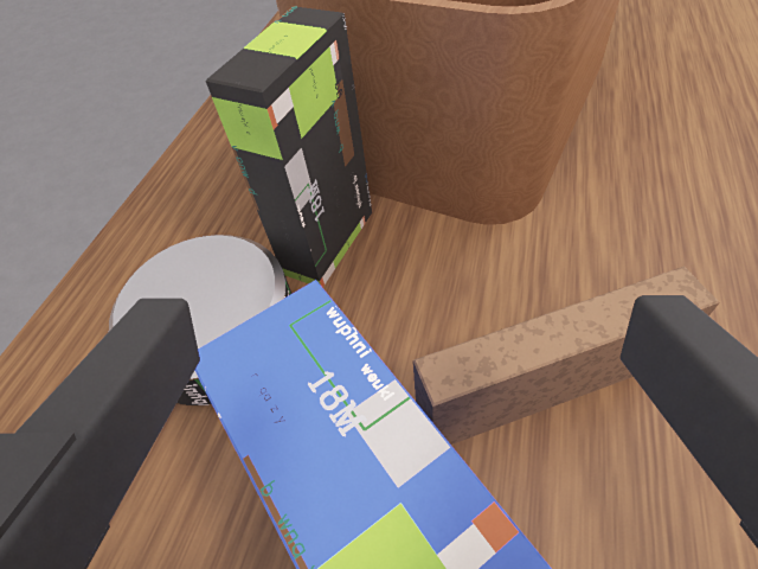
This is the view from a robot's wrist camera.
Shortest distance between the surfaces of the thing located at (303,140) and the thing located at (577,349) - 3 in
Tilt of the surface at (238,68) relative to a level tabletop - 0 deg
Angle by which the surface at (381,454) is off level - 0 deg
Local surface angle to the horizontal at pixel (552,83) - 90 deg
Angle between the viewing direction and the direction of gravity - 38 deg
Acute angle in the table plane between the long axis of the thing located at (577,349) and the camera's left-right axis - 19 deg
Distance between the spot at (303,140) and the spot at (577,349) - 5 in
